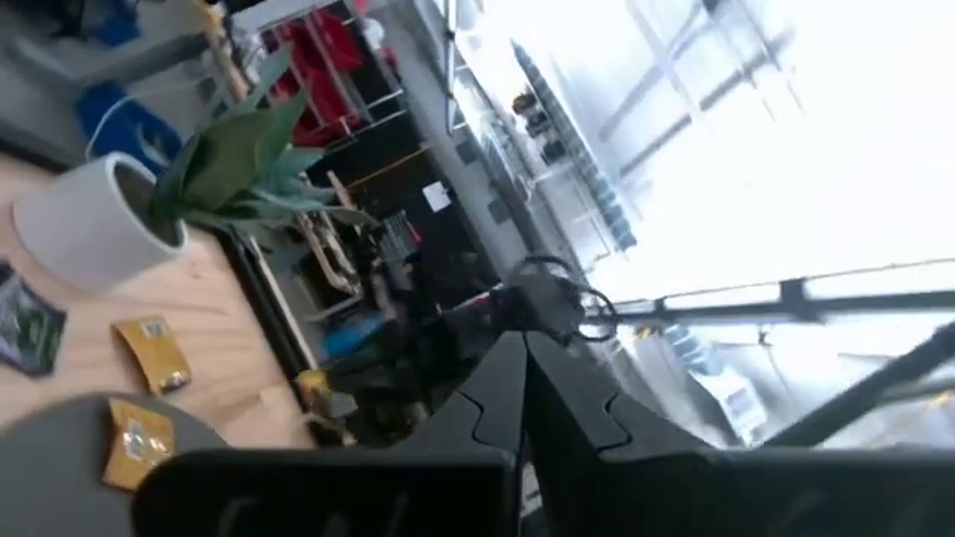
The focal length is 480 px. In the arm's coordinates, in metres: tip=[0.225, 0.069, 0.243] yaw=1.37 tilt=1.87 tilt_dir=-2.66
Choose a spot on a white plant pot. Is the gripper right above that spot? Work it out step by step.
White plant pot: at (90, 224)
Spot straight below the gripper: below the picture
Offset right in the picture ≈ -0.265 m
Offset up in the picture ≈ 0.208 m
Picture right, in the arm's axes = (cos(yaw), sin(yaw)) = (cos(1.37), sin(1.37)) = (0.199, 0.980)
Picture up, in the arm's axes = (-sin(yaw), cos(yaw)) = (-0.980, 0.199)
Move = offset right × picture right + offset up × picture up = -0.265 × (0.199, 0.980) + 0.208 × (-0.980, 0.199) = (-0.257, -0.218) m
Target = tip + move = (0.225, 0.069) + (-0.257, -0.218) = (-0.032, -0.149) m
Distance to move = √((-0.257)² + (-0.218)²) = 0.337 m
Lined up (within 0.02 m)? 0.337 ≥ 0.02, so no
